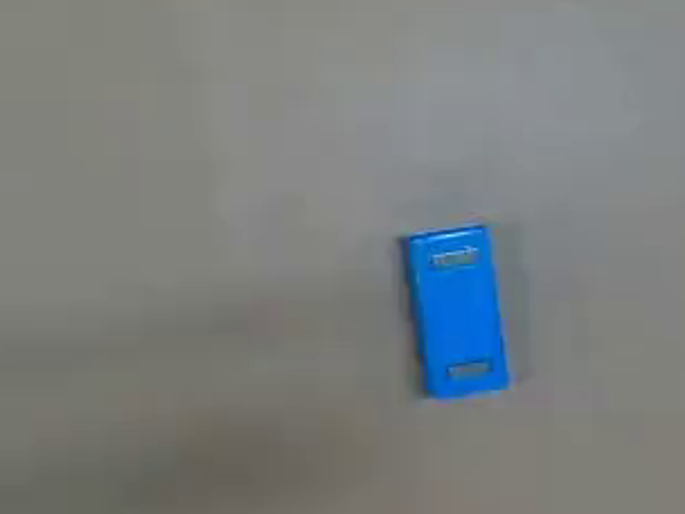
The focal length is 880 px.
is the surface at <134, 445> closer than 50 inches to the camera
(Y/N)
Y
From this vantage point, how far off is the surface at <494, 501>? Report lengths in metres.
0.595 metres
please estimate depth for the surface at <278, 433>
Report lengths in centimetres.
59.4 centimetres
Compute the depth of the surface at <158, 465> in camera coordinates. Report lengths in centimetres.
59.6 centimetres
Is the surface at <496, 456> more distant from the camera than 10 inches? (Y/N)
Y
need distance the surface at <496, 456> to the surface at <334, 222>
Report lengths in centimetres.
19.6 centimetres
